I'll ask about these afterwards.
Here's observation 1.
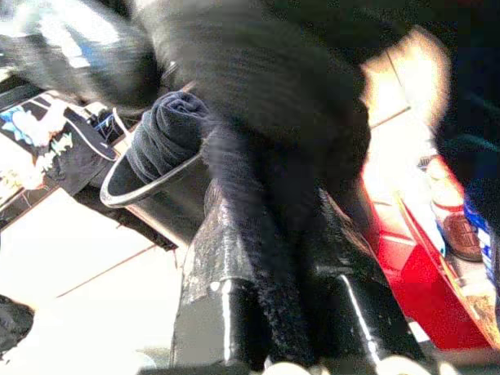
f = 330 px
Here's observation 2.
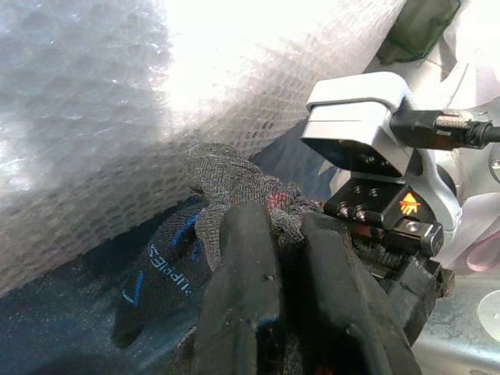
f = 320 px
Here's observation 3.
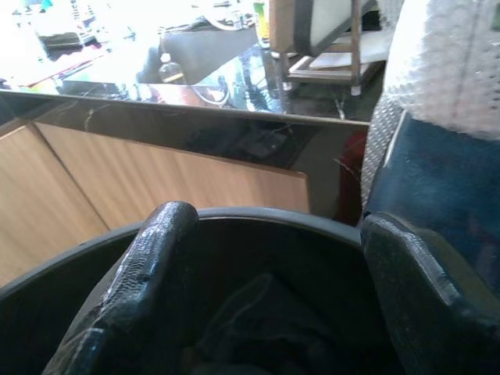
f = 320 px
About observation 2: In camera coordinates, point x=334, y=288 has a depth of 6.1 centimeters.
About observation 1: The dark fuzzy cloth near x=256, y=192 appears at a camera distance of 5.9 centimeters.
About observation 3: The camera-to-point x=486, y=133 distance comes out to 19.0 centimeters.
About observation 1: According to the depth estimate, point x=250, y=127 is 6.0 centimeters from the camera.
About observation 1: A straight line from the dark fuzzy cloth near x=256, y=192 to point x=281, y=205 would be 0.6 centimeters long.
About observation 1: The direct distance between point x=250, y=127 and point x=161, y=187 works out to 31.9 centimeters.
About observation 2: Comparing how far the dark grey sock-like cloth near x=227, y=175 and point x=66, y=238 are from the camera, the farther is point x=66, y=238.
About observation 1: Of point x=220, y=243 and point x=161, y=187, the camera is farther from point x=161, y=187.
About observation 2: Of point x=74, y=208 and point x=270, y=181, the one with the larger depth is point x=74, y=208.
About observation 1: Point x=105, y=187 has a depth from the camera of 49.6 centimeters.
